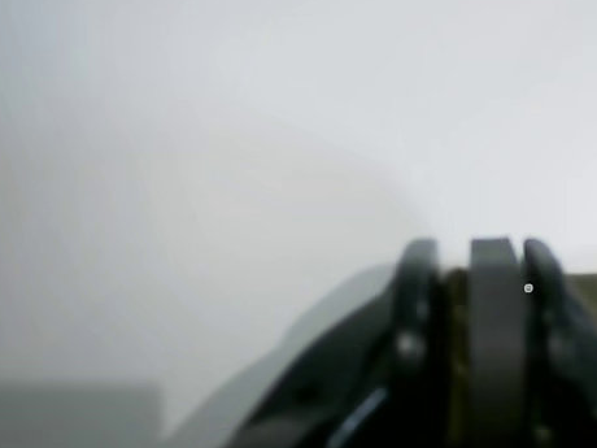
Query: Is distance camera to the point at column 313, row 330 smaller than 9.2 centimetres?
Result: no
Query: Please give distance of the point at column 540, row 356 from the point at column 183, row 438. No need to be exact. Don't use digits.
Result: eight centimetres
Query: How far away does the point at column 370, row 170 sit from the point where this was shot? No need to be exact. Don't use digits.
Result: fourteen centimetres
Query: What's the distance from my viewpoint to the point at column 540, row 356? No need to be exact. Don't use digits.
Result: nine centimetres
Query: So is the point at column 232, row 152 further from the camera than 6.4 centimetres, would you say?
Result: yes
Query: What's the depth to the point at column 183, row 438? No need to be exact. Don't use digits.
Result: fourteen centimetres
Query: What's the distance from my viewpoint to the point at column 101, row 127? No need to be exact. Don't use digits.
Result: fifteen centimetres
